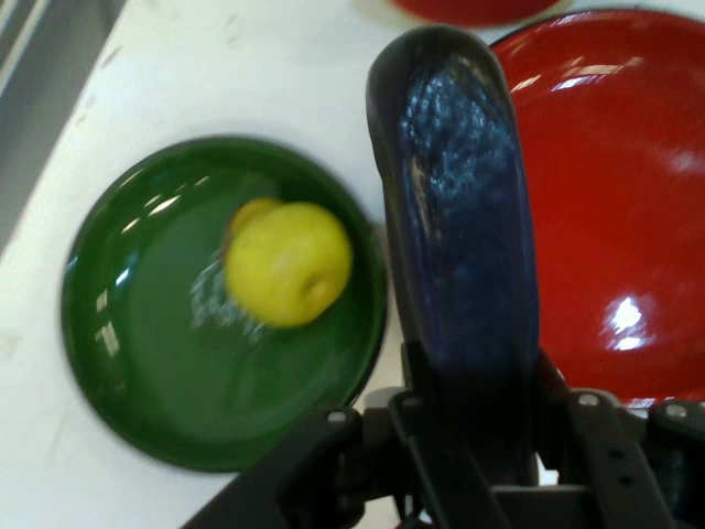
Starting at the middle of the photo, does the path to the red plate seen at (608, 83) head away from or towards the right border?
Towards
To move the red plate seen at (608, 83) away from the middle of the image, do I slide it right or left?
Right
